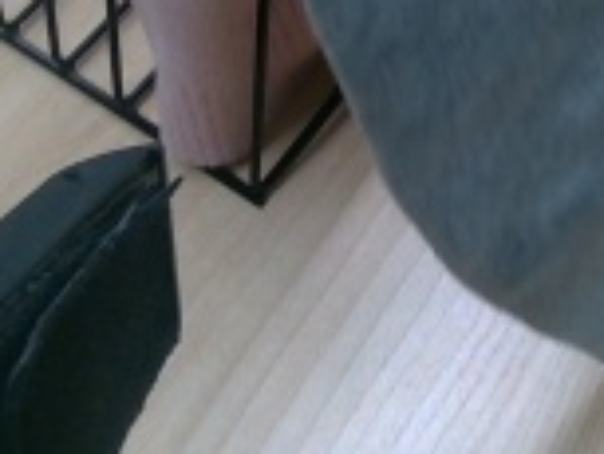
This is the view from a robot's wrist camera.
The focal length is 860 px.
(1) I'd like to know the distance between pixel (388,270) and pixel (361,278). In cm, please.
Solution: 0.9 centimeters
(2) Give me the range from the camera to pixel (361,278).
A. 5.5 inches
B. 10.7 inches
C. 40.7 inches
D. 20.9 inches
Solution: B.
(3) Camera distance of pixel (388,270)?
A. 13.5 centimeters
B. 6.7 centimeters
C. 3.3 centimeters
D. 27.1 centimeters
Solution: D.
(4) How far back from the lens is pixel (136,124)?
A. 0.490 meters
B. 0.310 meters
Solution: B.
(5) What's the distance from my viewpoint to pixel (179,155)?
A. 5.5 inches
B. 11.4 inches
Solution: B.
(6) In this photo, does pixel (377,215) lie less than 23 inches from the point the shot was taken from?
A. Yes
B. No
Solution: A.
